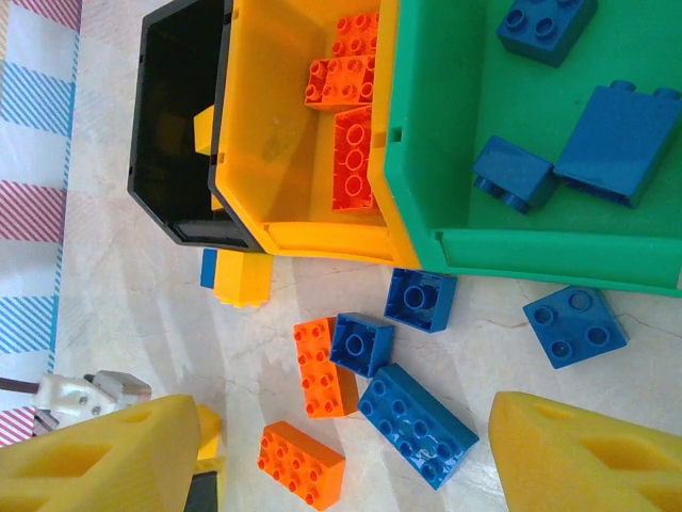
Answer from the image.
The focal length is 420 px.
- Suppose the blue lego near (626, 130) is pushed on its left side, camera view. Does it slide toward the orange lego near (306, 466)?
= no
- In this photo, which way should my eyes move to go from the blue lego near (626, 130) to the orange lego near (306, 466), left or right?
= left
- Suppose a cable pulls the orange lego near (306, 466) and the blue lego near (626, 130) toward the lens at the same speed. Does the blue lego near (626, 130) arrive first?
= yes
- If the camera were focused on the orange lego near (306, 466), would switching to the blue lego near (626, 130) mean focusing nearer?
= yes
